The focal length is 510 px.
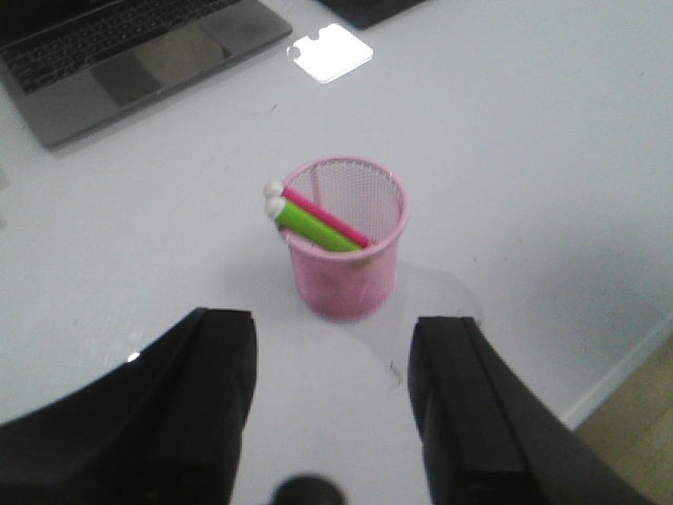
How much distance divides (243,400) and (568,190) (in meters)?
0.42

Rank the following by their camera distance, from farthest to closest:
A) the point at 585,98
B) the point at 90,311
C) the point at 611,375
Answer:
the point at 585,98 → the point at 90,311 → the point at 611,375

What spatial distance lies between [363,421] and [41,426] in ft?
1.00

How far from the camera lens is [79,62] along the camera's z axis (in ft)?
1.91

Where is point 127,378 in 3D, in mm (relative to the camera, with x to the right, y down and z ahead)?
(-34, 24, 84)

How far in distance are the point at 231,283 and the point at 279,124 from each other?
183 mm

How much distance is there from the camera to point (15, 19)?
0.61 metres

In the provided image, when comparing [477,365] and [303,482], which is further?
[303,482]

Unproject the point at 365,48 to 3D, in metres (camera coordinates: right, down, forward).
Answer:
(0.031, -0.202, 0.581)

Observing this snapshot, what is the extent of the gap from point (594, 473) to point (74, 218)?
19.00 inches

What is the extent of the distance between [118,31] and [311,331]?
451mm

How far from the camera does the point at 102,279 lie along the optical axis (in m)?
0.43

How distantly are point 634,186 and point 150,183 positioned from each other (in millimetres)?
434

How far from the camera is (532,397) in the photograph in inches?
3.46

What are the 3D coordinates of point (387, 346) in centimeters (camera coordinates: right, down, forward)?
(3.7, 8.6, 37.9)

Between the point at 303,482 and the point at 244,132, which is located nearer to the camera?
the point at 303,482

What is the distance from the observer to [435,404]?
9.1 centimetres

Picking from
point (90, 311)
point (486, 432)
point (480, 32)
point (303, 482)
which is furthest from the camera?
point (480, 32)

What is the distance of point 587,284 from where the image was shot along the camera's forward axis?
0.40 metres

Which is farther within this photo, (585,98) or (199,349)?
(585,98)

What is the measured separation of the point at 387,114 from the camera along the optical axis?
1.704 feet

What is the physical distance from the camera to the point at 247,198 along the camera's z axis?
0.47 meters

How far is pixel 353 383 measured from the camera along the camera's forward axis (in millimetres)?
365
